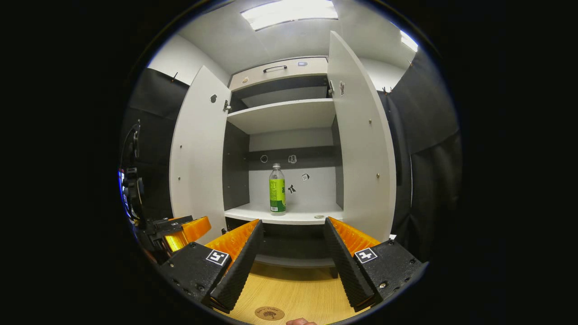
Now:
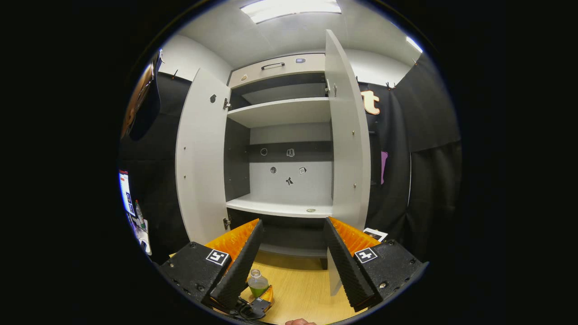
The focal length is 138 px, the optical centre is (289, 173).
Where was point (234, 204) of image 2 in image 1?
[233, 213]
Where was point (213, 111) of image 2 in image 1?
[213, 111]
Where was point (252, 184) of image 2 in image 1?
[252, 193]
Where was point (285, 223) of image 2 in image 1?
[289, 233]
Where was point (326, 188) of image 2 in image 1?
[330, 194]
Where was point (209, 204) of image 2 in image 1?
[206, 212]
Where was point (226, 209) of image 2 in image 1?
[225, 219]
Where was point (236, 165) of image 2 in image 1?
[235, 173]
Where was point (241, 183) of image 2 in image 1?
[240, 192]
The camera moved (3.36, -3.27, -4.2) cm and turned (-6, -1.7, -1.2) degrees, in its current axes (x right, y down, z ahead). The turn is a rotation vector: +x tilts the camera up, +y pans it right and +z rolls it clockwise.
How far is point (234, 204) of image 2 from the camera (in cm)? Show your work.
Same point in image 1: (233, 213)
Lens distortion: too large to triangulate
Depth by eye: about 59.8 cm
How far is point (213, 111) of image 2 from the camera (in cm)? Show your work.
Same point in image 1: (213, 111)
Lens distortion: too large to triangulate
Depth by eye: about 45.7 cm
